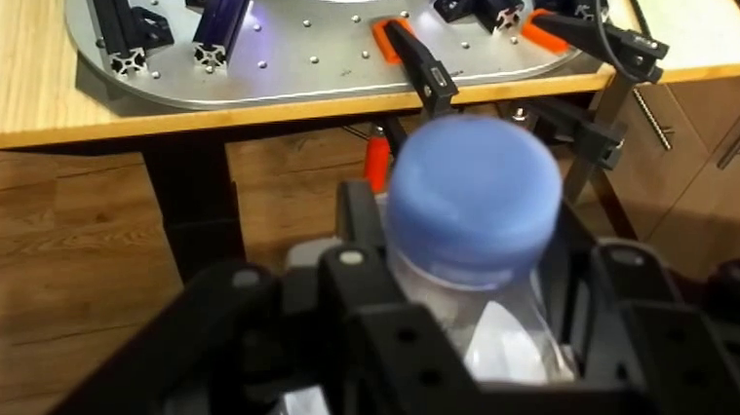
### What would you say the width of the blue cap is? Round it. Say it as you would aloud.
Three centimetres.

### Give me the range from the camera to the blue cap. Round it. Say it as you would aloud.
Fifteen centimetres.

